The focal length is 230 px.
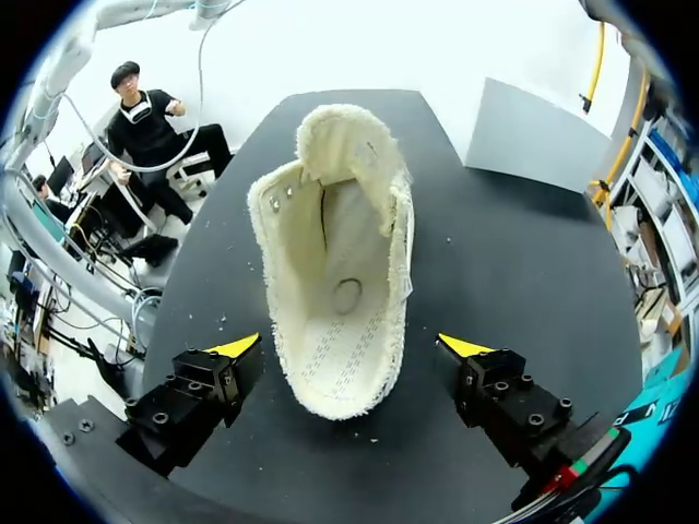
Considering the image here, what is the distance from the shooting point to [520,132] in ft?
0.69

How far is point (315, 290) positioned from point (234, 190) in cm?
20.9

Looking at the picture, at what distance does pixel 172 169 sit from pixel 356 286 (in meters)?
1.78

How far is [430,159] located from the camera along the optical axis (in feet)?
0.96

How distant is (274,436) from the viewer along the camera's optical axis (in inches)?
5.17

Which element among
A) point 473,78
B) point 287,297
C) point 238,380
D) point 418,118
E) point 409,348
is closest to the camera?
point 238,380

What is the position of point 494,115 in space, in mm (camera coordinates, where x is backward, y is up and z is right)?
(-204, 179, 181)

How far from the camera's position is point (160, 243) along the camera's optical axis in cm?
73.1

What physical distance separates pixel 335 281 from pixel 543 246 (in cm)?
24.6

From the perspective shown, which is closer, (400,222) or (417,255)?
(400,222)

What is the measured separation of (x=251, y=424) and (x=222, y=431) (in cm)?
3.3

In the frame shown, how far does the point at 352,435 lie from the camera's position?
5.18 inches

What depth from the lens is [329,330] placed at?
162mm

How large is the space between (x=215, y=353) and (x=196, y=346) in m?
0.14

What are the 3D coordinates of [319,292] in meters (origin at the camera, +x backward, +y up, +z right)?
(-0.183, -0.027, -0.024)

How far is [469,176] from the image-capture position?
271 millimetres

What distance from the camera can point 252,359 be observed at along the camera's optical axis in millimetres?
94

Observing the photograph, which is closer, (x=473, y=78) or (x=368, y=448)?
(x=368, y=448)

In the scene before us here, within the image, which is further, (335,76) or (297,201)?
(335,76)

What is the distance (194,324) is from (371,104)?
0.51m

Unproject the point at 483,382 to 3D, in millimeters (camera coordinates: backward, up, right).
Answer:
(-61, -43, 46)

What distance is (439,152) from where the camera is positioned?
0.997 feet

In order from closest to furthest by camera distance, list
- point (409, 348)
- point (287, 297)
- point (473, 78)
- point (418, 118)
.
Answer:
point (287, 297) < point (409, 348) < point (473, 78) < point (418, 118)
